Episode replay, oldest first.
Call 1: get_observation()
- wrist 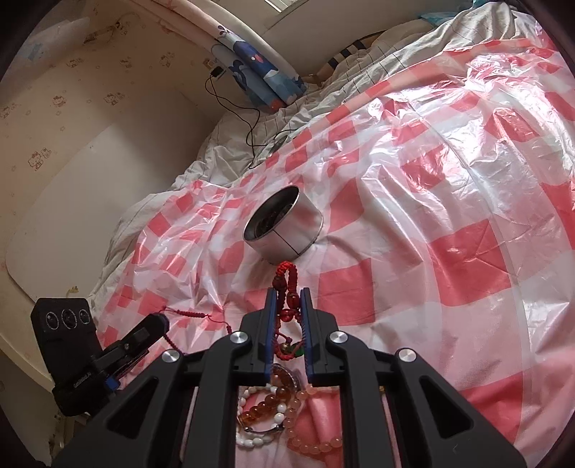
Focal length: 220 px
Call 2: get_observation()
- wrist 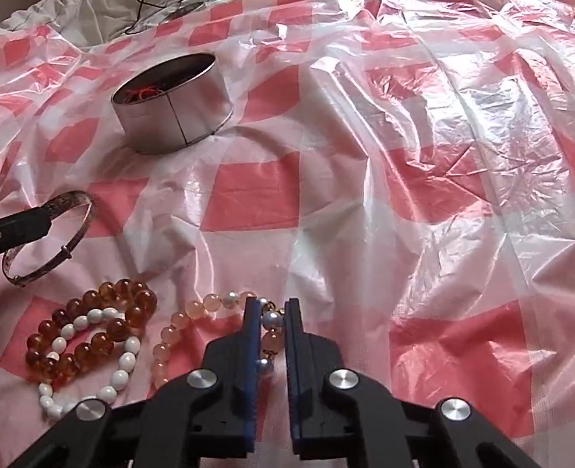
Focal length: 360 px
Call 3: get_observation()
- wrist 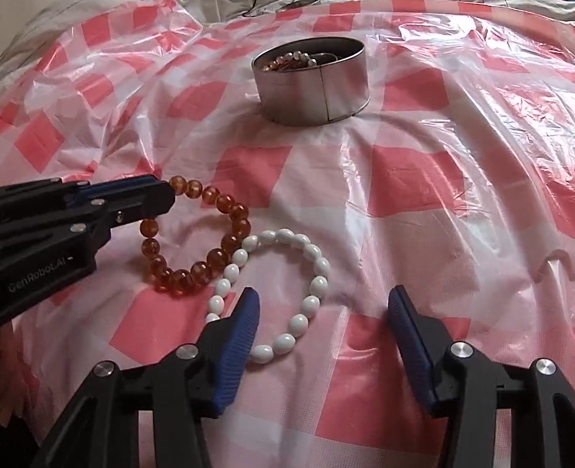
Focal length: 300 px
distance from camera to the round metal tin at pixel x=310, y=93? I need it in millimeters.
Roughly 200 mm

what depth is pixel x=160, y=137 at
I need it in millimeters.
Roughly 272 mm

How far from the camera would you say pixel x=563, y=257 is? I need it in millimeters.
Roughly 96 mm

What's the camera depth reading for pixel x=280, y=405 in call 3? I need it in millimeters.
Roughly 100 mm

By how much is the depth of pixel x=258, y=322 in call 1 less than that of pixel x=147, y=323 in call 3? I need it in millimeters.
44 mm

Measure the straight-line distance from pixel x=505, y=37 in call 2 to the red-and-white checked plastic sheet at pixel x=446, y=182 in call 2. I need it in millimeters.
Roughly 231 mm

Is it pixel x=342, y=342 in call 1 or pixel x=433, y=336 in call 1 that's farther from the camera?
Pixel x=433, y=336 in call 1

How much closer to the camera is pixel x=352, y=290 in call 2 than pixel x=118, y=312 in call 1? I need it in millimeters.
221 mm

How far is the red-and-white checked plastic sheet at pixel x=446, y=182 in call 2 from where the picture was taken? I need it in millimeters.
Roughly 177 mm

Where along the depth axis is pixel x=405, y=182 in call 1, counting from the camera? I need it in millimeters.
Roughly 191 mm

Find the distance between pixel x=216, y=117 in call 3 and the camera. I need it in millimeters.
Roughly 254 mm

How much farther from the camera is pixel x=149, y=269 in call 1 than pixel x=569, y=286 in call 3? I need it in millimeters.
333 mm

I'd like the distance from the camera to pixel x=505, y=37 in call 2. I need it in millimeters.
Roughly 268 mm

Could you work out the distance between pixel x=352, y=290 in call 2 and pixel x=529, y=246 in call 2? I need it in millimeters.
Roughly 86 mm

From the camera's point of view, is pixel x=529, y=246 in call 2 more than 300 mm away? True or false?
False

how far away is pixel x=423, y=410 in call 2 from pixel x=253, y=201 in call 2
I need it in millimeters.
Roughly 147 mm

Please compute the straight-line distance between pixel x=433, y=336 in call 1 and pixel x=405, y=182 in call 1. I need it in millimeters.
Roughly 148 mm

